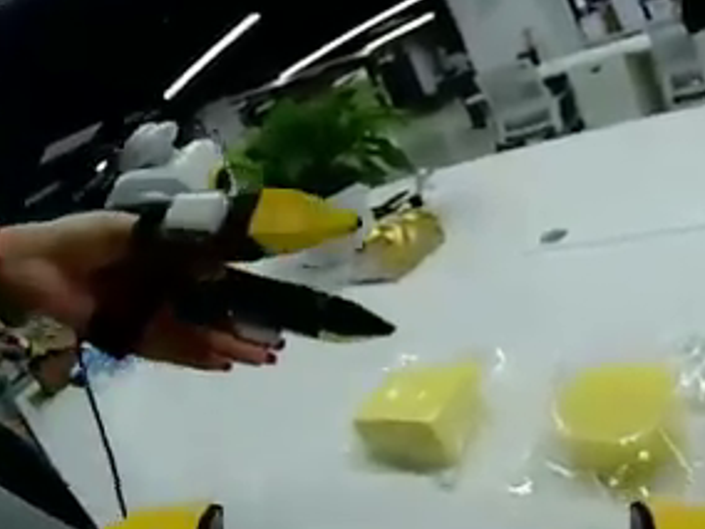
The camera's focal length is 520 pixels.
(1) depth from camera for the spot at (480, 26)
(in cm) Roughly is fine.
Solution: The depth is 504 centimeters.
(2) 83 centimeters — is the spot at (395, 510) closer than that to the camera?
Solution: Yes.
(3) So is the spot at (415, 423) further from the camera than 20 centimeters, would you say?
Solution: Yes.
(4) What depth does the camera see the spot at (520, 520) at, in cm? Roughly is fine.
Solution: 29 centimeters or so.
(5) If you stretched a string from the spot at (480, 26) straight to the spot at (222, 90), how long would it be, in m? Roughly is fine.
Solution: About 2.90 meters apart.
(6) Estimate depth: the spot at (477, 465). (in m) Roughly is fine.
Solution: Maybe 0.35 meters.
